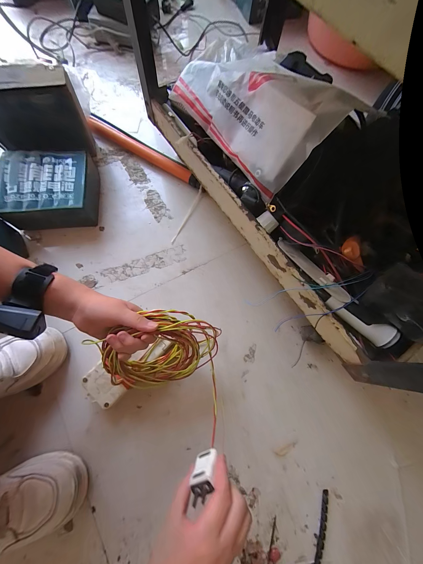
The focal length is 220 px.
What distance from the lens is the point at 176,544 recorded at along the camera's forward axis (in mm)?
227

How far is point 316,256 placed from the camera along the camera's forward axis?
351mm

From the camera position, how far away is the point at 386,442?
41.5cm

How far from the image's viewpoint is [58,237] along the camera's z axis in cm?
51.2

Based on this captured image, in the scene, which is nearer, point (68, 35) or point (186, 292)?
point (186, 292)

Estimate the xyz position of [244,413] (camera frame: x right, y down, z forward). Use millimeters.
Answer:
(63, 252, 421)

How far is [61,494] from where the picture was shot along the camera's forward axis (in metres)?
0.330

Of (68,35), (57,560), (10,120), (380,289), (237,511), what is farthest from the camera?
(68,35)

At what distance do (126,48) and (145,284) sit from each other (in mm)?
831

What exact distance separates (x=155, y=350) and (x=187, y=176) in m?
0.431

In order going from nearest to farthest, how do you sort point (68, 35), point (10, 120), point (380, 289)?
point (380, 289)
point (10, 120)
point (68, 35)

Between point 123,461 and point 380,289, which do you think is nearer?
point 380,289

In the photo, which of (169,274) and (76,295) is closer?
(76,295)

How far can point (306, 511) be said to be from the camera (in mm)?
379

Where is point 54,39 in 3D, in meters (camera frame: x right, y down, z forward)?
(-0.476, -0.734, 0.665)

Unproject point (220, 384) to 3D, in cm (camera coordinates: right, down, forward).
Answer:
(1.9, 20.4, 43.5)

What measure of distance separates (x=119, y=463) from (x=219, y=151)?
61.3 centimetres

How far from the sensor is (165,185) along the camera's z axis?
57.6 centimetres

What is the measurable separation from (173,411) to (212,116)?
56.0 cm

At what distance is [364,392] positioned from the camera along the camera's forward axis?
0.443 meters

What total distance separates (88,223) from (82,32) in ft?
2.125

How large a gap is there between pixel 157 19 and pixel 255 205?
759 millimetres

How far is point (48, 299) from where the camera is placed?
0.988ft
